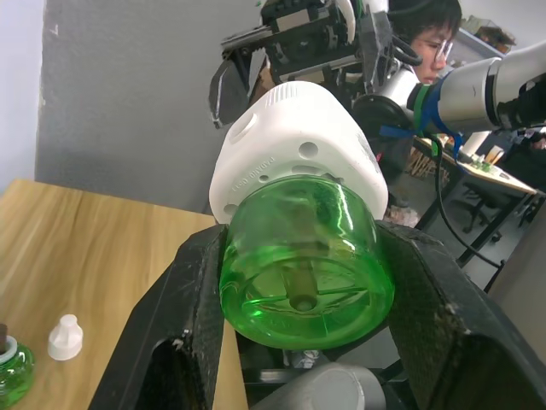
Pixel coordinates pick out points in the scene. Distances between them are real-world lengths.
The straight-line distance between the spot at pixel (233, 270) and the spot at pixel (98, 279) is 0.353 m.
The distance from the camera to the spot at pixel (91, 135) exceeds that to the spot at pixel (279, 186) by 0.556 m.
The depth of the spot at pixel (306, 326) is 0.088 m.
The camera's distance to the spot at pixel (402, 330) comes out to 0.078 m.
